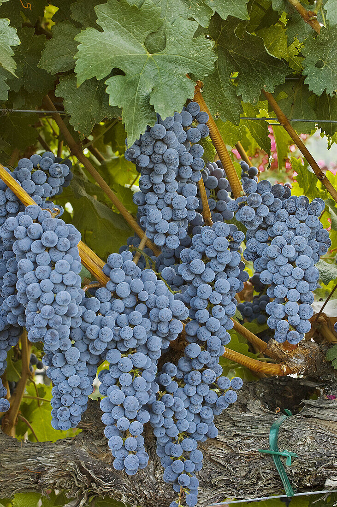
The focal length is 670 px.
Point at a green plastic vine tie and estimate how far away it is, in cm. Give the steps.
Position in the image: (280, 453)
Edges: (275, 421), (287, 496)
Span in pixels = sqrt((287 - 275)**2 + (496 - 421)**2) = 76 px
Actual span ~ 8.1 cm
Distance from the camera = focal length * actual span / span in pixels = 670 * 8.1 / 76 = 71.4 cm
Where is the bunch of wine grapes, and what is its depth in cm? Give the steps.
Position in the image: (284, 252)
Edges: (267, 180), (299, 340)
Span in pixels = sqrt((299 - 267)**2 + (340 - 180)**2) = 163 px
Actual span ~ 16.7 cm
Distance from the camera = focal length * actual span / span in pixels = 670 * 16.7 / 163 = 68.6 cm
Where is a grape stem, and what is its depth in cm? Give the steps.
Position in the image: (97, 173)
Edges: (44, 99), (156, 254)
Span in pixels = sqrt((156 - 44)**2 + (254 - 99)**2) = 191 px
Actual span ~ 22.8 cm
Distance from the camera = focal length * actual span / span in pixels = 670 * 22.8 / 191 = 80.0 cm
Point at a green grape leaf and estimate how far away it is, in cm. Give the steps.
Position in the image: (245, 61)
Edges: (210, 22), (273, 91)
Span in pixels = sqrt((273 - 210)**2 + (91 - 22)**2) = 93 px
Actual span ~ 10.1 cm
Distance from the camera = focal length * actual span / span in pixels = 670 * 10.1 / 93 = 72.8 cm
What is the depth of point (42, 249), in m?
0.595
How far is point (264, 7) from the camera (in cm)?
75.0
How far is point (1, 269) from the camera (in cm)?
65.2
